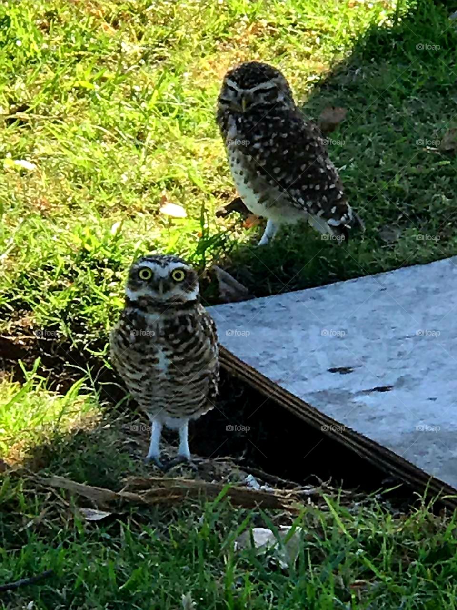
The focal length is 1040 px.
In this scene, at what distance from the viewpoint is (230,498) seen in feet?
11.8

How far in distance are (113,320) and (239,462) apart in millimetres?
919

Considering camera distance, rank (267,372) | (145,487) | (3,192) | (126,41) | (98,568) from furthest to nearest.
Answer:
(126,41) → (3,192) → (267,372) → (145,487) → (98,568)

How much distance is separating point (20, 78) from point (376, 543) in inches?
176

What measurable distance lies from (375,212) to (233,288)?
117 centimetres

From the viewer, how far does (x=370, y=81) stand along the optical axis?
7.07 m

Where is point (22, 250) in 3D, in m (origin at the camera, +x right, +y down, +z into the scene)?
(-1.04, -0.27, 5.23)

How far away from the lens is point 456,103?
6.92 meters

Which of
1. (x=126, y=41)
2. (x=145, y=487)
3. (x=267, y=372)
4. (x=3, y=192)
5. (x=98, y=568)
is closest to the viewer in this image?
(x=98, y=568)

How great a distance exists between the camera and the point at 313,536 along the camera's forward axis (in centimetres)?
339

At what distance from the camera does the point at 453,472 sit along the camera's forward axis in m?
3.77

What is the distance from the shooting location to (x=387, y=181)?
6.06m

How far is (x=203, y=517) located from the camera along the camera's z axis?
3.43m

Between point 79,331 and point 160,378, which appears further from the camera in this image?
point 79,331

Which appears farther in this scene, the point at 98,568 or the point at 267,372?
the point at 267,372

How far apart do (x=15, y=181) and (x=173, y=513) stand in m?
2.92

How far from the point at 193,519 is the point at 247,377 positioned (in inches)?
41.9

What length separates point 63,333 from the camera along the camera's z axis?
4.82m

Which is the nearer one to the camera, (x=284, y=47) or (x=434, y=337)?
(x=434, y=337)

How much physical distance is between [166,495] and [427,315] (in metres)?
1.80

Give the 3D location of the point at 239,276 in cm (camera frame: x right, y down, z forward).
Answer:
(5, -14, 524)

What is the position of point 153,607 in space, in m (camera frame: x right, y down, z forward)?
(-0.21, 0.86, 2.97)

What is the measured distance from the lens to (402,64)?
288 inches
